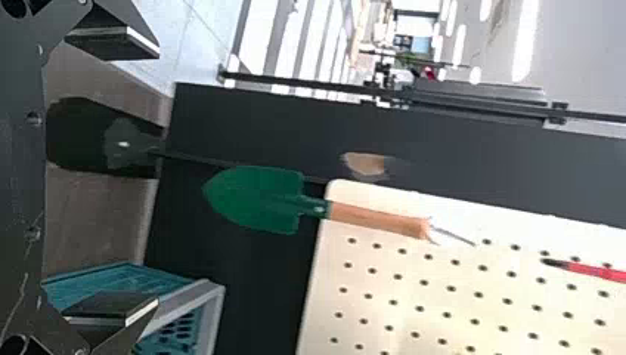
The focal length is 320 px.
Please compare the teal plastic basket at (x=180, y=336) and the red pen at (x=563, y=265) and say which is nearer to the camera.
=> The red pen, by the look of it.
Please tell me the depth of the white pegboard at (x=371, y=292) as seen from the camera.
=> 368 mm, roughly.
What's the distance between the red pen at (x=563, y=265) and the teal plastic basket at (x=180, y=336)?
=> They're about 430 mm apart.
